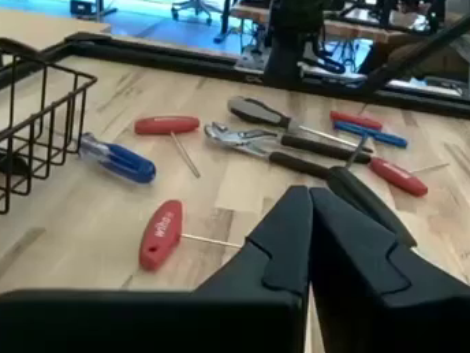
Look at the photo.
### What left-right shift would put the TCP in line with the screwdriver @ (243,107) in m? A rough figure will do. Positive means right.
-0.04

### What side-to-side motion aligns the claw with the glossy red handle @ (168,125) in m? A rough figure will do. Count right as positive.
-0.11

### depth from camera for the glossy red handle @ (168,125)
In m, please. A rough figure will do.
0.45

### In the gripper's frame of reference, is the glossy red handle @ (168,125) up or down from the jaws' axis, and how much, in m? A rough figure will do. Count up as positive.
-0.09

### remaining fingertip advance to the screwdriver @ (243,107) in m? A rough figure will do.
0.40

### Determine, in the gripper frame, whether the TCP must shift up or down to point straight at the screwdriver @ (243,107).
down

